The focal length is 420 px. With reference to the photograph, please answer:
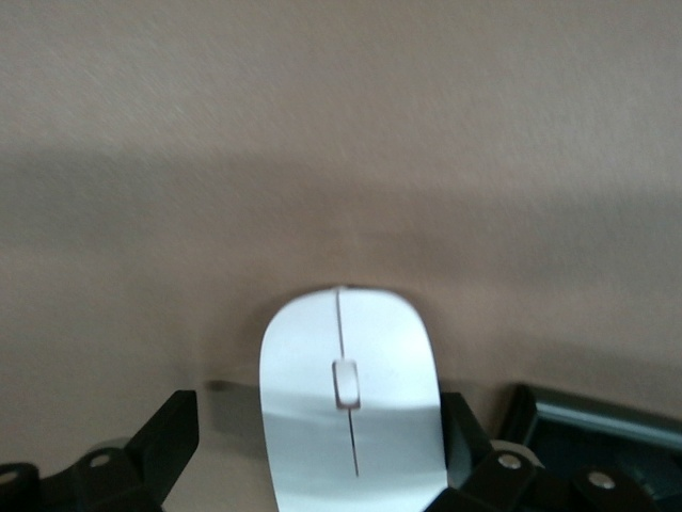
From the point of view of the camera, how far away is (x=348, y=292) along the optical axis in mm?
126

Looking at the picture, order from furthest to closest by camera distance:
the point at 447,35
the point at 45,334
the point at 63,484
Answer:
the point at 45,334 > the point at 447,35 > the point at 63,484

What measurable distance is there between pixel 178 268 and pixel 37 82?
0.236 ft

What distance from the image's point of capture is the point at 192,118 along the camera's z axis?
5.16 inches

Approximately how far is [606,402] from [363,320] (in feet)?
0.315

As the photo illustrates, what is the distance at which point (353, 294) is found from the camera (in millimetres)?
126

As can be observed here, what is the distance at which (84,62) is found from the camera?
0.129 metres

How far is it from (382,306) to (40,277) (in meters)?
0.119

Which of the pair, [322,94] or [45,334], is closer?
[322,94]

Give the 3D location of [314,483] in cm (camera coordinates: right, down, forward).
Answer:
(-0.8, 7.2, 12.9)

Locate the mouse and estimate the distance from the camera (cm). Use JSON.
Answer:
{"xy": [350, 405], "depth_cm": 12.4}

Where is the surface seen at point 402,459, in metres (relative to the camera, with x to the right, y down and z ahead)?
(0.019, 0.063, 0.126)

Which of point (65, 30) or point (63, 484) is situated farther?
point (65, 30)

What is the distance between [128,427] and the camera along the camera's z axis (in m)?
0.154

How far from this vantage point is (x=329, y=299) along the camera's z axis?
0.126 meters

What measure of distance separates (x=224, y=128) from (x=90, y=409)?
11.5cm

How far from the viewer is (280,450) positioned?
5.04 inches

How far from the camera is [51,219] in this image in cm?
14.0
